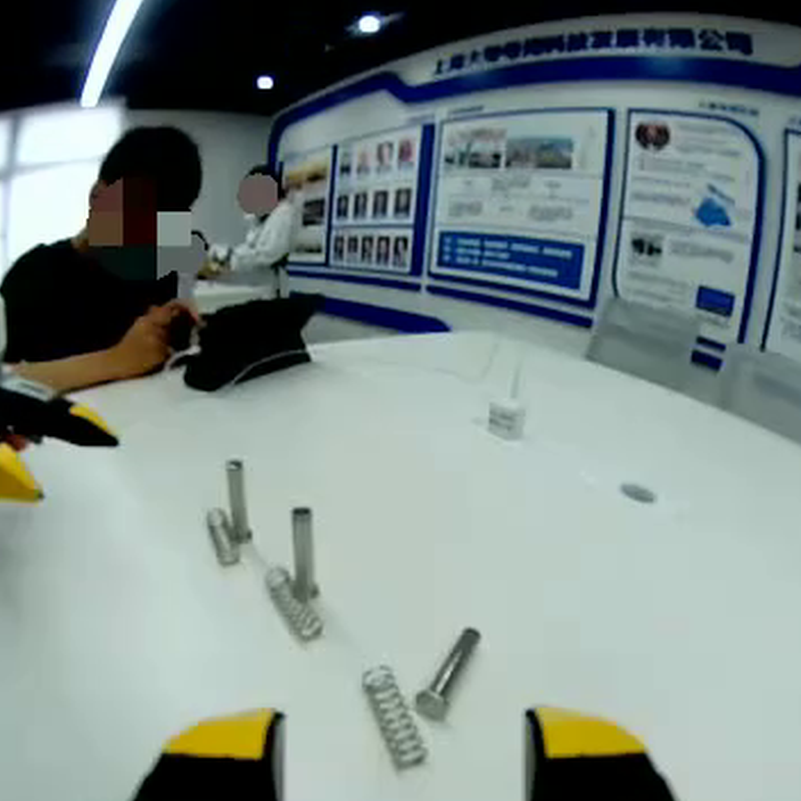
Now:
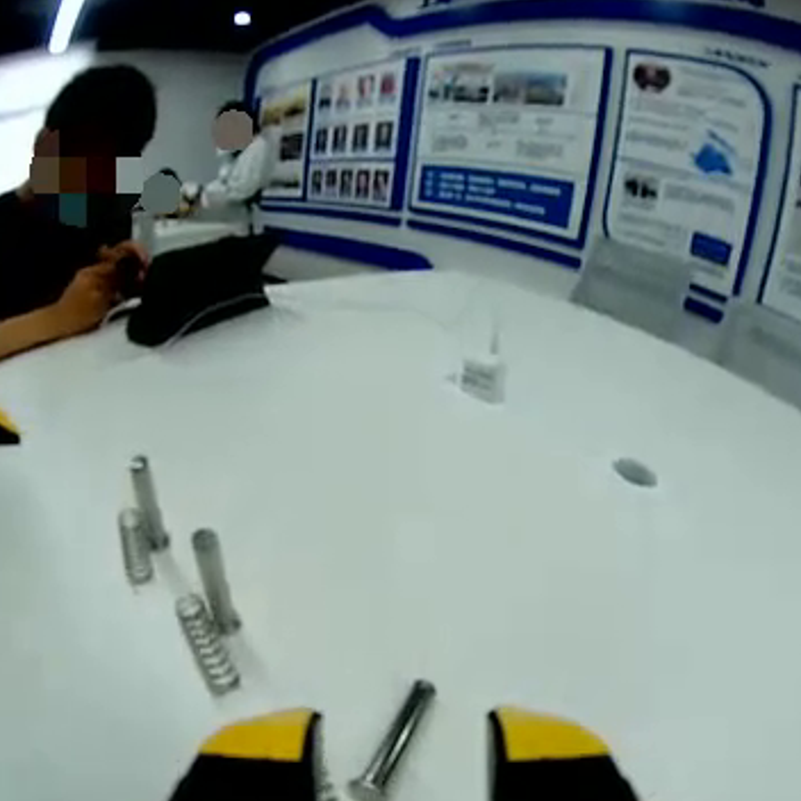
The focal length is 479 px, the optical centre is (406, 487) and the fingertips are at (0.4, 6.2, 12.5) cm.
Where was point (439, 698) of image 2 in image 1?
[482, 645]
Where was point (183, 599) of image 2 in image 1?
[271, 572]
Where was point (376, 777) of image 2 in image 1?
[440, 688]
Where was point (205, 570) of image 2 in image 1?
[298, 544]
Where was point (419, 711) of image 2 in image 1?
[468, 647]
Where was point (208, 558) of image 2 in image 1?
[302, 534]
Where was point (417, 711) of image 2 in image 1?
[467, 646]
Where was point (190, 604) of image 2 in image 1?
[277, 576]
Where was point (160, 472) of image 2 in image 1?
[249, 476]
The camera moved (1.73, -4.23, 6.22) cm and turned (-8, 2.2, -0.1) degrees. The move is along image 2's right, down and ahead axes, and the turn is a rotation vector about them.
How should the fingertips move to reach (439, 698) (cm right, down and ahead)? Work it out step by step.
Same point in image 1: (482, 645)
Lens distortion: small
Corrected for the turn = (482, 645) rotated by (8, -2.2, 0.1) degrees = (461, 573)
Disparity in y = 573 − 698 = -125 px
Pixels from centre = 573 − 487 = 86 px
Depth = (focal length × move down − pixels from centre × move ahead) ÷ disparity = (479 × (-4.23) − 86 × 6.22) ÷ (-125) = (-2026.17 − 534.92) ÷ (-125) = -2561.09 ÷ (-125) = 20.5 cm
Right of the camera ≈ 1.5 cm
Down from the camera ≈ 9.8 cm
From the fingertips = (right, down, depth) − fingertips = (1.5, 9.8, 20.5) − (0.4, 6.2, 12.5) = (1.1, 3.6, 8.0) cm
Between the fingers? no
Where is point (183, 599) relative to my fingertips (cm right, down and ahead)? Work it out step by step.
Same point in image 1: (271, 572)
Lens distortion: too large to triangulate
Depth ≈ 21.4 cm
Right of the camera ≈ -11.0 cm
Down from the camera ≈ 5.6 cm
From the fingertips = (right, down, depth) − fingertips = (-11.0, 5.6, 21.4) − (0.4, 6.2, 12.5) = (-11.4, -0.6, 8.9) cm
Between the fingers? no
